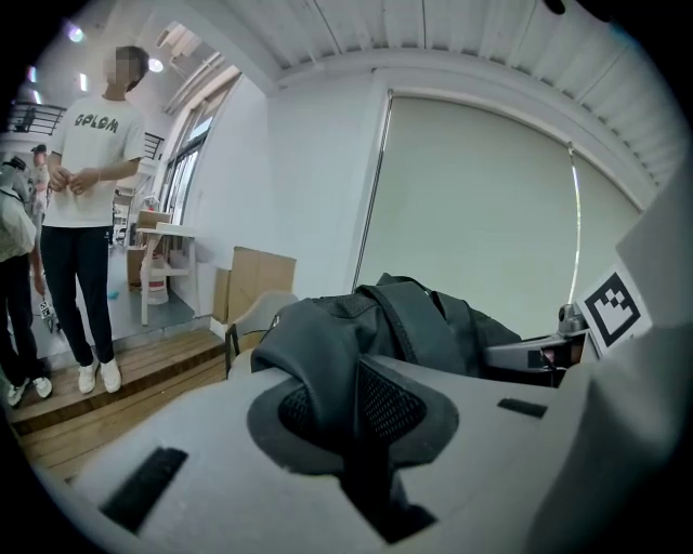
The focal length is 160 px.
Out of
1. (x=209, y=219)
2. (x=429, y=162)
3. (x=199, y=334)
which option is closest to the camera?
(x=429, y=162)

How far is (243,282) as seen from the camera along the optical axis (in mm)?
1178

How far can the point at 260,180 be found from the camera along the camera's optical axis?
1.14 m

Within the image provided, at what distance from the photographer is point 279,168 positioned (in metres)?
1.08

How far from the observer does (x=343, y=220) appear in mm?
932

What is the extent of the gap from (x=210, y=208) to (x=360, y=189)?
1651 millimetres

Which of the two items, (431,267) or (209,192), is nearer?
(431,267)

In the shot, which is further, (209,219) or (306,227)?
(209,219)

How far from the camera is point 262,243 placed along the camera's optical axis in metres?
1.15

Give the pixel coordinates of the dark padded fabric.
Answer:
(324, 364)

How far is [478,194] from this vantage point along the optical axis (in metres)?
0.84

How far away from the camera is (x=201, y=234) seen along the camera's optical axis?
1455mm

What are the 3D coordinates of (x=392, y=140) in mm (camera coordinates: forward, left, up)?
(984, -339, 1012)

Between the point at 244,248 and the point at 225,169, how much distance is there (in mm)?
1031

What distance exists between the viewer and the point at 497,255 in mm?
832

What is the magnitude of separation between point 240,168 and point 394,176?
1.40 metres

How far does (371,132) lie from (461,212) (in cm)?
78.1

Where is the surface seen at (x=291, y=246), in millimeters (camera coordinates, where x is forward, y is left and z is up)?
(1067, 376, 199)
